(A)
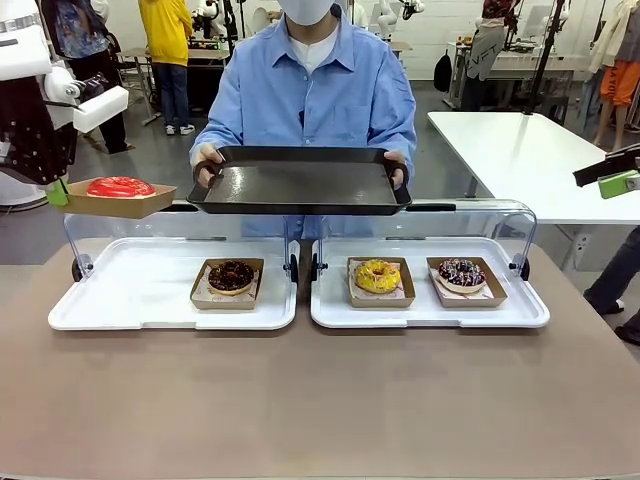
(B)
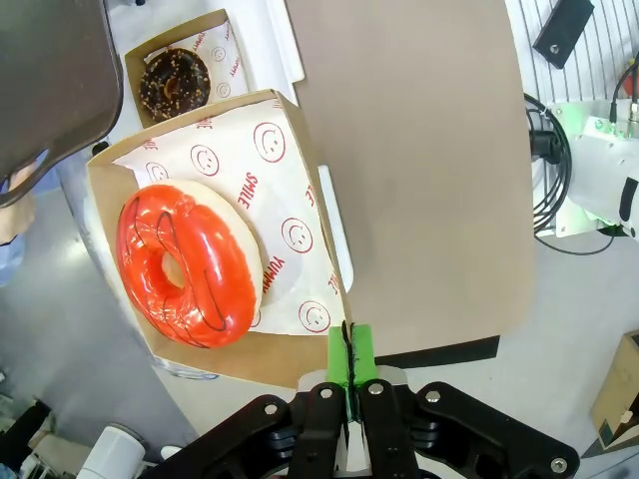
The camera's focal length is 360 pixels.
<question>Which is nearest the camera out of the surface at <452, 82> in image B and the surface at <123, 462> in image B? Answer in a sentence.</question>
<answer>Of the surface at <452, 82> in image B and the surface at <123, 462> in image B, the one in front from the camera's view is the surface at <452, 82> in image B.</answer>
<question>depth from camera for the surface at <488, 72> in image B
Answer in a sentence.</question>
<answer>The surface at <488, 72> in image B has a depth from the camera of 37.1 cm.</answer>
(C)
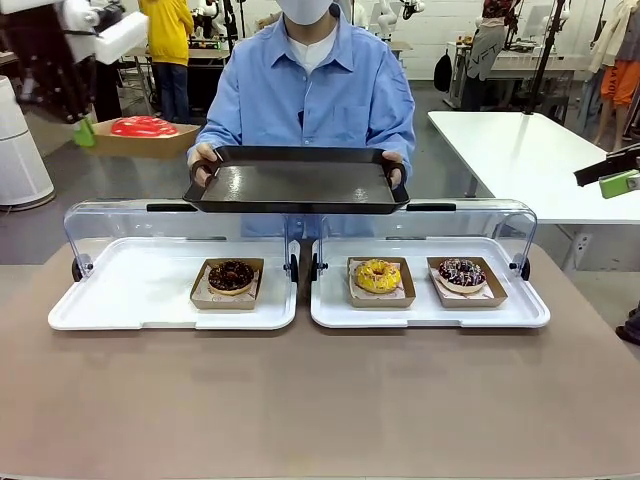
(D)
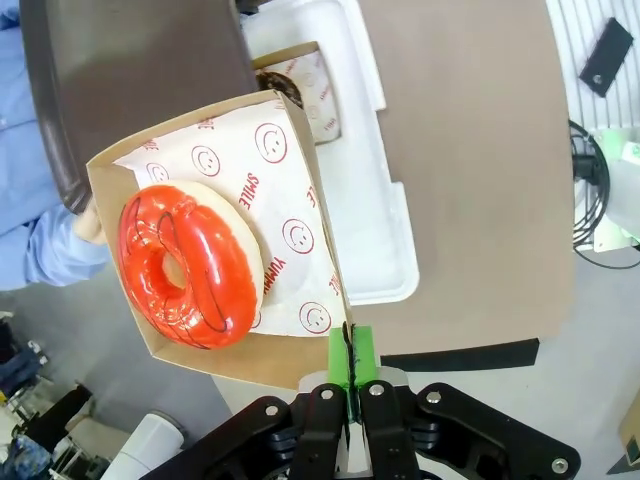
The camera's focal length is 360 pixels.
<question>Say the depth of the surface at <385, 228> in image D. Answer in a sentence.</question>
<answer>Measured from the camera, the surface at <385, 228> in image D is 49.6 cm away.</answer>
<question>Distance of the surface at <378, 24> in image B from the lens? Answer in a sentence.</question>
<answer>The surface at <378, 24> in image B appears at a camera distance of 35.8 cm.</answer>
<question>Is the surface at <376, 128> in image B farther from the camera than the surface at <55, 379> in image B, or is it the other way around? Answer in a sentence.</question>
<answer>When the surface at <376, 128> in image B and the surface at <55, 379> in image B are compared by camera distance, the farther is the surface at <55, 379> in image B.</answer>
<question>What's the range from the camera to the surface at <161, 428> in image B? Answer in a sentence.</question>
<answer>In camera coordinates, the surface at <161, 428> in image B has a depth of 186.3 cm.</answer>
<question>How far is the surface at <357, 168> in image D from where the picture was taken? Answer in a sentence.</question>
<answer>In camera coordinates, the surface at <357, 168> in image D has a depth of 47.0 cm.</answer>
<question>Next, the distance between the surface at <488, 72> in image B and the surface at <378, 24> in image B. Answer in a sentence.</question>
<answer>The distance from the surface at <488, 72> in image B to the surface at <378, 24> in image B is 14.6 cm.</answer>
